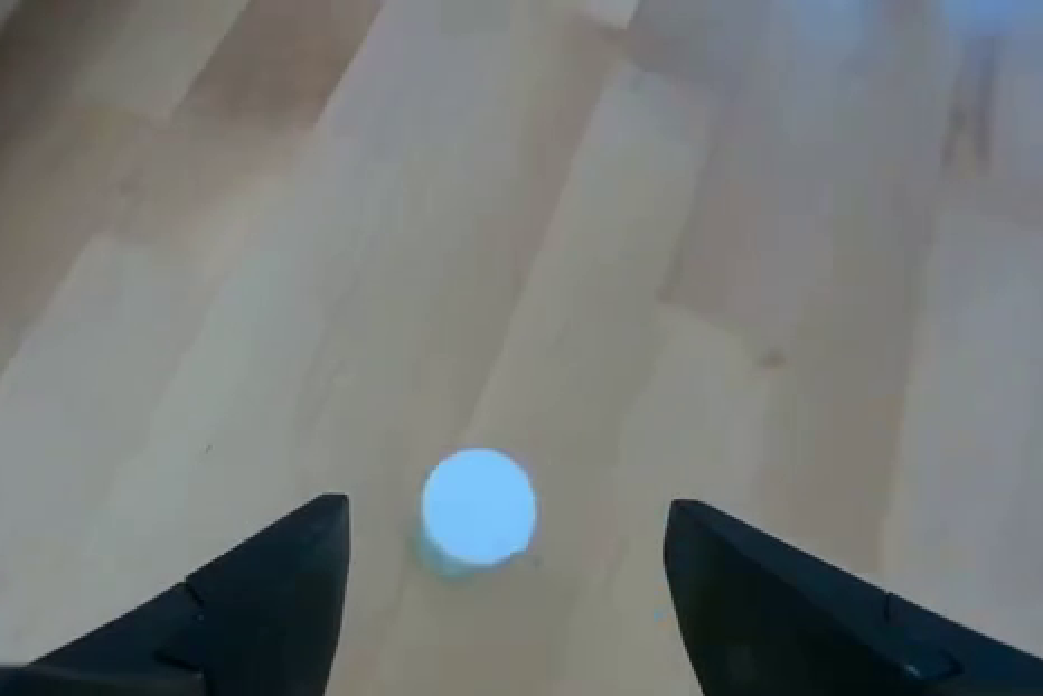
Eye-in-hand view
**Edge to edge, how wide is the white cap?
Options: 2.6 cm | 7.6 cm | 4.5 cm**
2.6 cm

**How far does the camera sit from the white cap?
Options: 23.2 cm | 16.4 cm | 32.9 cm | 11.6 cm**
16.4 cm

